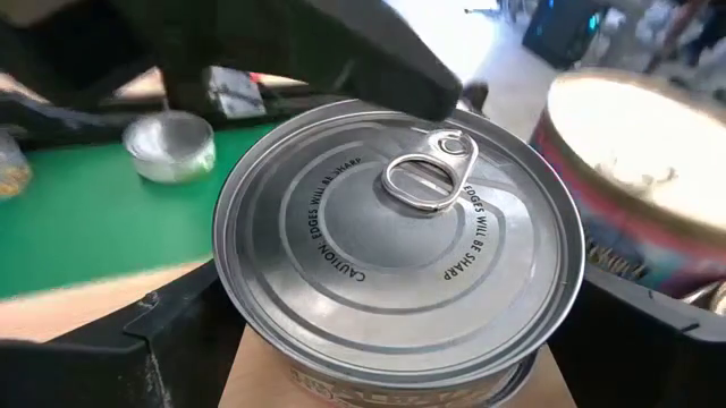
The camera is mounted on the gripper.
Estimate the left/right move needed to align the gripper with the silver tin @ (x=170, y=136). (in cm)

22.8 cm left.

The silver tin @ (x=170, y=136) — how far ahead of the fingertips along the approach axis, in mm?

About 317 mm.

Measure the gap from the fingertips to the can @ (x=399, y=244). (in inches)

About 1.2 in.

